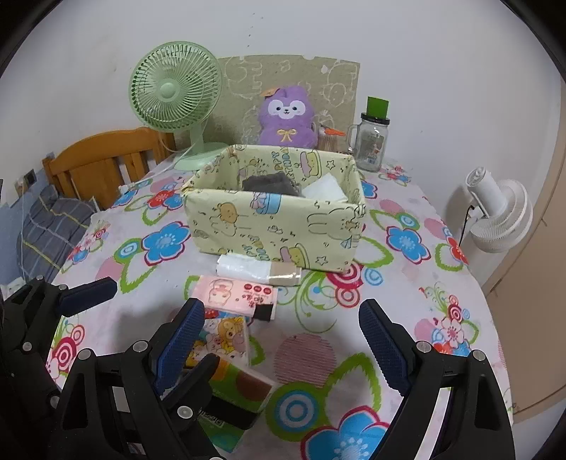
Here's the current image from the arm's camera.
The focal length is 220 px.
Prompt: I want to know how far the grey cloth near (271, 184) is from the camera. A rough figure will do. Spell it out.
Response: two hundred sixty-four millimetres

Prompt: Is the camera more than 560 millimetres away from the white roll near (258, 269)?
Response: nope

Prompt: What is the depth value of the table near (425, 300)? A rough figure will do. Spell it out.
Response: two hundred twenty-three millimetres

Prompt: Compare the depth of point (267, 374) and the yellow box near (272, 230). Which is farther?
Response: the yellow box near (272, 230)

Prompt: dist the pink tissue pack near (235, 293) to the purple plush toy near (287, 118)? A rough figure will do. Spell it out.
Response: four hundred twenty-three millimetres

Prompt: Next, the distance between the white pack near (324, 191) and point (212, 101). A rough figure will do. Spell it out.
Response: three hundred twenty-six millimetres

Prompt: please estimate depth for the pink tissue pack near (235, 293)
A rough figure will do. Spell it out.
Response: two hundred twenty-five millimetres

